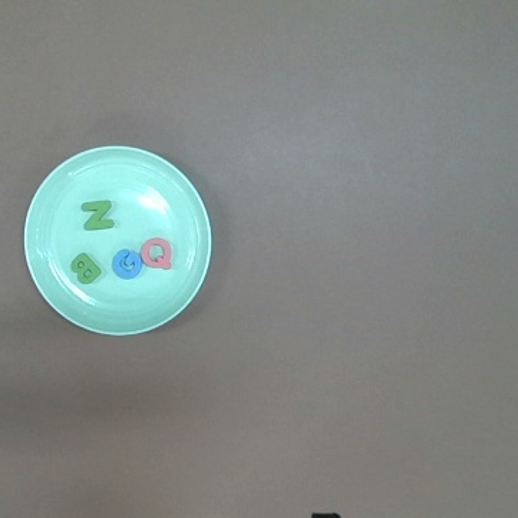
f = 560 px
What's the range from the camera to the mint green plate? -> approximately 607 mm
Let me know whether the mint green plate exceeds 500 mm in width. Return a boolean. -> false
